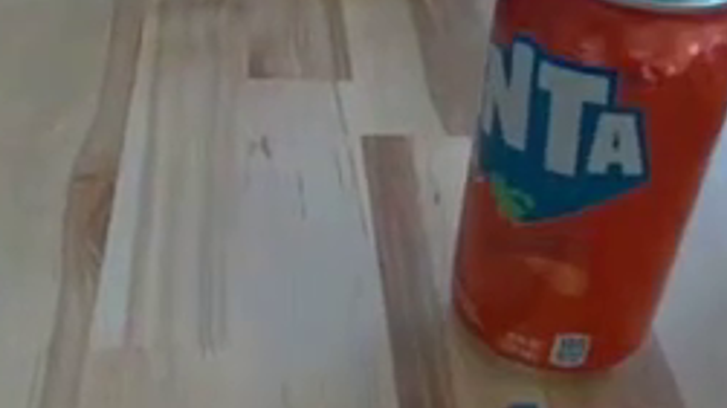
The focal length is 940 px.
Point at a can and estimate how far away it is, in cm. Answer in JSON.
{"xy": [618, 53], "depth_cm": 21.9}
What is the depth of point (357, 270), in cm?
31.4
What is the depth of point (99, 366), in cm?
26.9
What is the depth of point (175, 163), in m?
0.342
